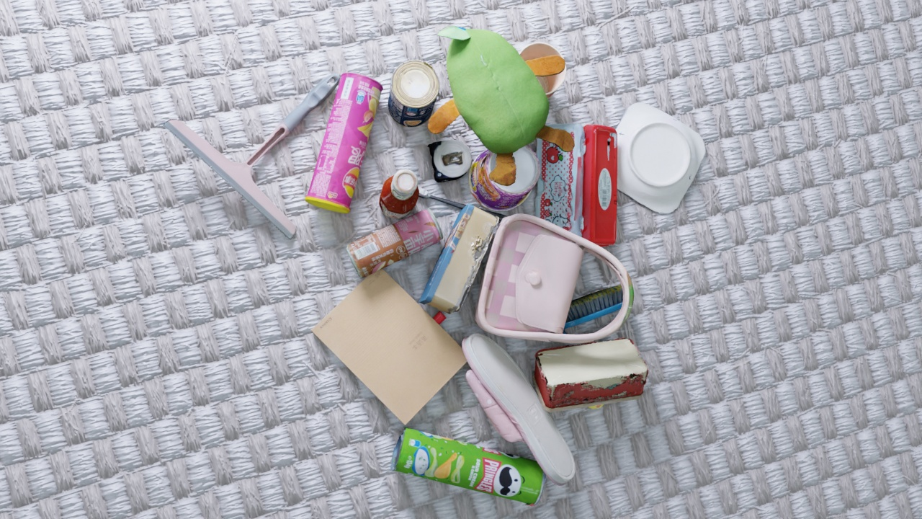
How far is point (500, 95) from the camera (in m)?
0.932
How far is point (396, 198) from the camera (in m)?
0.949
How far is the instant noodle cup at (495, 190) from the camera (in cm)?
105.8
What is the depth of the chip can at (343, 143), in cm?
103.8
